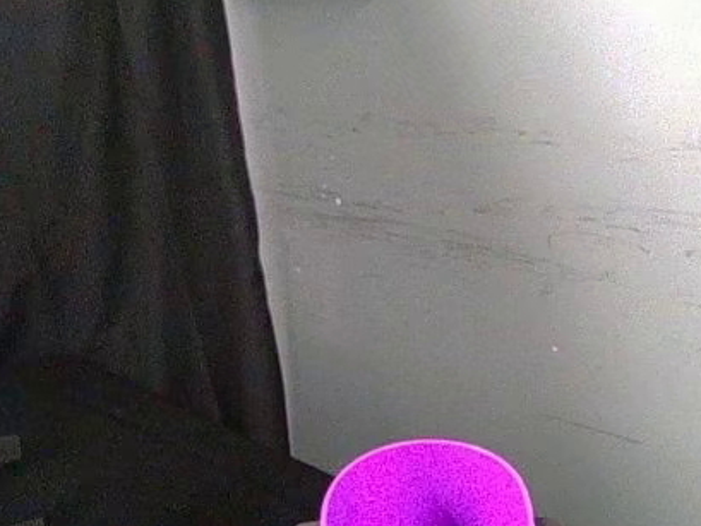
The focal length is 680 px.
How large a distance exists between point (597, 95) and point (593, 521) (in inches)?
19.57

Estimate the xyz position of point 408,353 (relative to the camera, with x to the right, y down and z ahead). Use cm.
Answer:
(7.9, 12.3, 90.3)

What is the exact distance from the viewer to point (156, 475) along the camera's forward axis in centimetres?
63.2

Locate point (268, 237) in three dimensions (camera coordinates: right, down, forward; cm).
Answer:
(-12.2, -3.7, 101.9)

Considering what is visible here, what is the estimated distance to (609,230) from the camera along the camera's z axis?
2.245 feet

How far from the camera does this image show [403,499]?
16.8 centimetres

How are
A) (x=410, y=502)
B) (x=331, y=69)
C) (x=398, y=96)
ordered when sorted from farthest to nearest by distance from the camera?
(x=331, y=69)
(x=398, y=96)
(x=410, y=502)

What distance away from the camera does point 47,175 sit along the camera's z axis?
0.859 m

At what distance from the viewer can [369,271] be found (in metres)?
0.907

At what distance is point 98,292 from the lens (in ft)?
3.041

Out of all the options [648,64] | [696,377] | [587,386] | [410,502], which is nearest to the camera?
[410,502]

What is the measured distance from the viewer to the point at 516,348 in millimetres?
790

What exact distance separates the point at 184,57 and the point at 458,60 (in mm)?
375

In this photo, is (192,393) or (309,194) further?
(192,393)

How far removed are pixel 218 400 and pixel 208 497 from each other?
1.482 feet

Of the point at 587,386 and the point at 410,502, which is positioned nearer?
the point at 410,502

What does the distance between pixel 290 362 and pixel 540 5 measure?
2.088 feet

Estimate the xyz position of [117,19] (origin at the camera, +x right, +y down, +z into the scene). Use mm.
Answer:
(-290, -303, 869)

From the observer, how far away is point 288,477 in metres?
0.615

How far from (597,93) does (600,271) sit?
181mm

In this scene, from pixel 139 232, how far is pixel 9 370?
0.240 m

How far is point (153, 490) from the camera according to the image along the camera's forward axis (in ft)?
2.001

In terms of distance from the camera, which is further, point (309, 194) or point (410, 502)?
point (309, 194)
